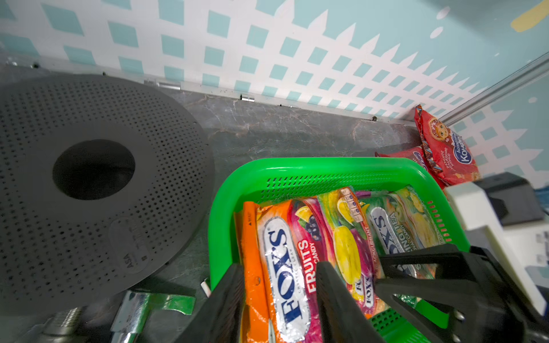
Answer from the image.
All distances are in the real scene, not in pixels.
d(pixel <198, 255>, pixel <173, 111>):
16cm
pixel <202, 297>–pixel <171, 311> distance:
3cm
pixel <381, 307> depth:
20cm
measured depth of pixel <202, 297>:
22cm
